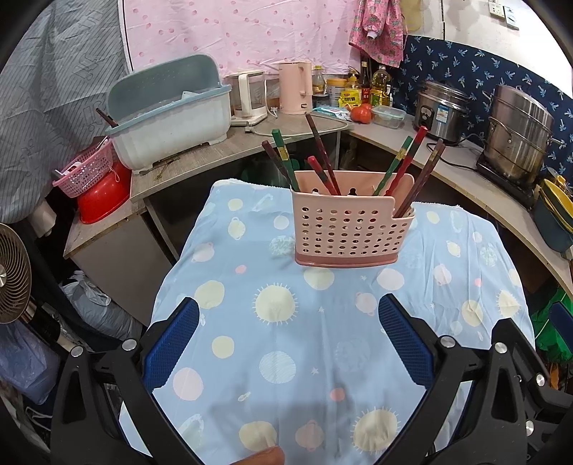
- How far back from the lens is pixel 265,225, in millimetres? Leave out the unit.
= 433
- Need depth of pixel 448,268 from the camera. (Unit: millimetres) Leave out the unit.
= 327
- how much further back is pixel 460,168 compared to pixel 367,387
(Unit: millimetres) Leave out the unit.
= 350
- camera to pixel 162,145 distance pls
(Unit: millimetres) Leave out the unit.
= 535
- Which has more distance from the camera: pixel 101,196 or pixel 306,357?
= pixel 101,196
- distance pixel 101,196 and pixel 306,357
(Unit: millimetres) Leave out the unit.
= 750
